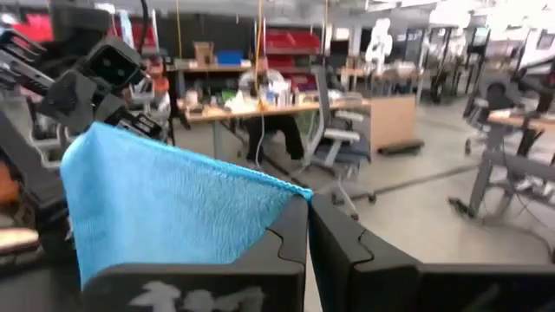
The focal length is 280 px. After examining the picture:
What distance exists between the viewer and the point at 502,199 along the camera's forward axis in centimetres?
249.2

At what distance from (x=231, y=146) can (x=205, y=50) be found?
173.1 cm

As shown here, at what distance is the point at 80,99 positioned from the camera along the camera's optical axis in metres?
0.315

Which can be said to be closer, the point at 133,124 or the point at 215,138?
the point at 133,124

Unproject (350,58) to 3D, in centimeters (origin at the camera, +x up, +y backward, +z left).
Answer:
(131.1, -369.4, -94.8)

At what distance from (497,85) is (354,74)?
5.739ft

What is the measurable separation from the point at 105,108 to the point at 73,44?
0.332 feet

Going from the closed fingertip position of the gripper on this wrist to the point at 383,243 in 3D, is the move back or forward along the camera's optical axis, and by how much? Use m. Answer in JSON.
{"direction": "back", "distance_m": 0.043}

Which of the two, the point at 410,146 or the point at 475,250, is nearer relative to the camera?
the point at 475,250

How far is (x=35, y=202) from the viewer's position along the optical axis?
1.710 ft

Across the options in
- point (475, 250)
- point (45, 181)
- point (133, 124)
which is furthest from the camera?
point (475, 250)

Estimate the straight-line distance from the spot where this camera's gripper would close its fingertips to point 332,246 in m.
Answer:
0.039

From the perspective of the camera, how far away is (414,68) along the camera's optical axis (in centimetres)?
368.3

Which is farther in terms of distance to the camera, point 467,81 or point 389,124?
point 467,81

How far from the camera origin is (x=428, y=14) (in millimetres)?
5060

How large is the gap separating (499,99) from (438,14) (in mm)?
2504

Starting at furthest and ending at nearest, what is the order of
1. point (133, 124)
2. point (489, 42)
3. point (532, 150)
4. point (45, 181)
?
point (489, 42) → point (532, 150) → point (45, 181) → point (133, 124)

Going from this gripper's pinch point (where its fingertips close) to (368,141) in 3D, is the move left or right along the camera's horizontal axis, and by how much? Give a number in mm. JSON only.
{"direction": "right", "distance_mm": 722}

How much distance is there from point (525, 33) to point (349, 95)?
3856 mm

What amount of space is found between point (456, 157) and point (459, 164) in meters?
0.249

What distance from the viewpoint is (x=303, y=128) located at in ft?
11.405

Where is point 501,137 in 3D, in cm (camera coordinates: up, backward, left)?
(15.9, -218.1, -175.2)

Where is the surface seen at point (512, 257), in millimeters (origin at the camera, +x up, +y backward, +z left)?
(-653, -1803, -1515)

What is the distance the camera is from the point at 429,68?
17.657 feet

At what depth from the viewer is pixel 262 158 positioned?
3202 mm

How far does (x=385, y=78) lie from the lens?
3620 mm

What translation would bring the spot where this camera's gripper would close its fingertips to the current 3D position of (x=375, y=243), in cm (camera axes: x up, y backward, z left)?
(-0.2, 4.4, -1.2)
